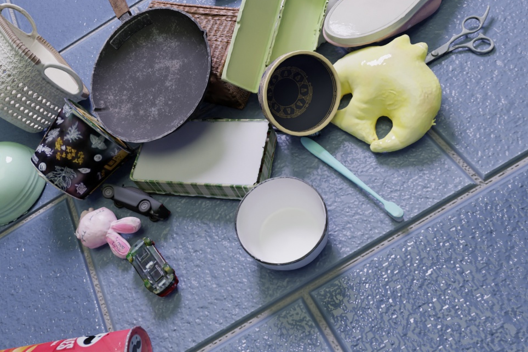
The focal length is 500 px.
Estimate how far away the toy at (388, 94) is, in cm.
67.6
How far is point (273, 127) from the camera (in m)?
0.74
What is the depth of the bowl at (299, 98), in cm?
69.2
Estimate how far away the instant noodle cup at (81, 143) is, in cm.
77.9
